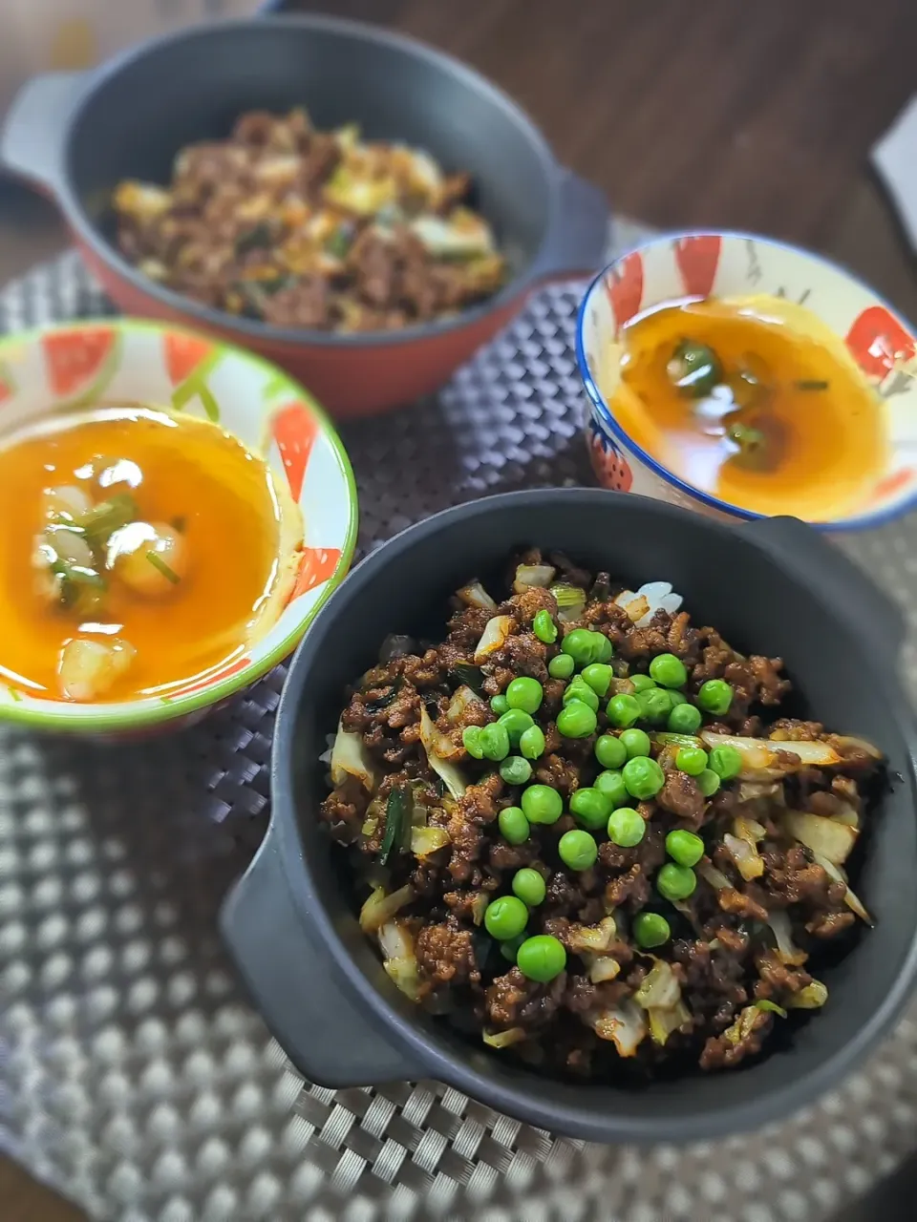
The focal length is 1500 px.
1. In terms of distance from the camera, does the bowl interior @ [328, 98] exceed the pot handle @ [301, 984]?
Yes.
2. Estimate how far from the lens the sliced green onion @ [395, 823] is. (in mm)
The sliced green onion @ [395, 823] sits about 341 mm away.
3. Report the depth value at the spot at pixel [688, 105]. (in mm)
Its depth is about 682 mm.
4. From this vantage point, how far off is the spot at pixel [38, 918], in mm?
It's about 378 mm away.
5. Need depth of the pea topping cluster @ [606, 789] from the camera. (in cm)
The depth is 33.9 cm.
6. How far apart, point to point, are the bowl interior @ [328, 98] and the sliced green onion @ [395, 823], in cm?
Straight line: 31.3 cm.
